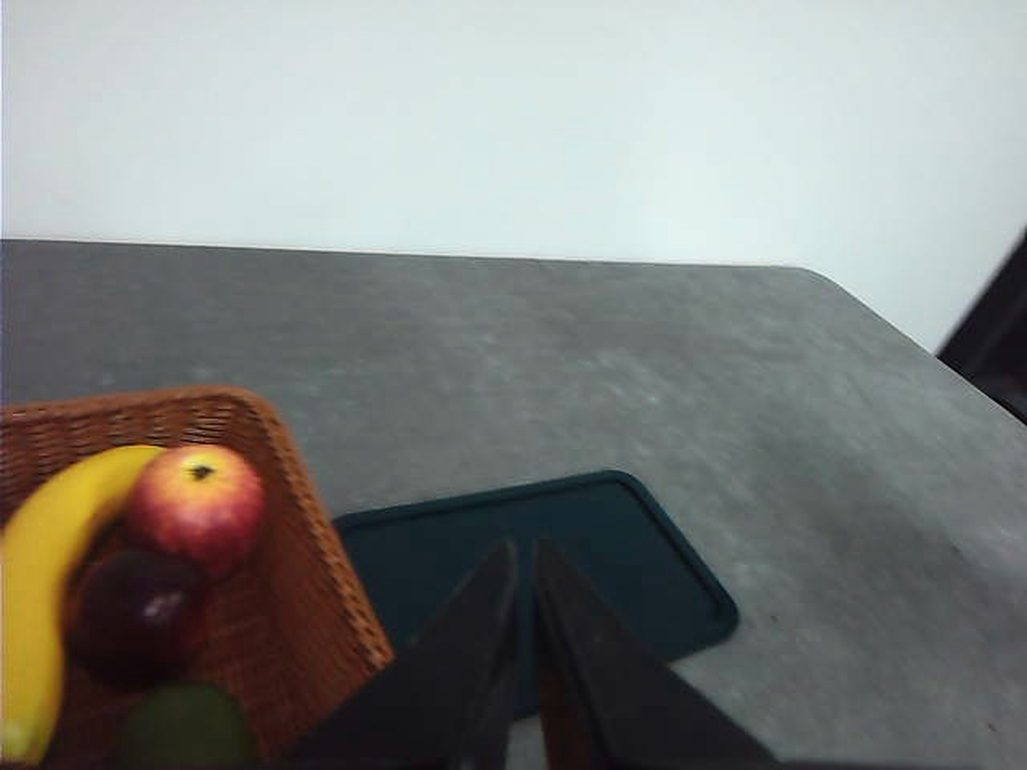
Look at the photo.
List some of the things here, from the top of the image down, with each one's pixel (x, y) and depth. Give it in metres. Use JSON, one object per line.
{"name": "red apple", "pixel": [202, 504], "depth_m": 0.382}
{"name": "yellow banana", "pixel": [47, 538], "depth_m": 0.366}
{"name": "dark green tray", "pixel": [409, 560], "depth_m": 0.487}
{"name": "dark purple fruit", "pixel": [133, 618], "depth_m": 0.336}
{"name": "brown wicker basket", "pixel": [296, 631], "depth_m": 0.394}
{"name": "green avocado", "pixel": [180, 724], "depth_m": 0.297}

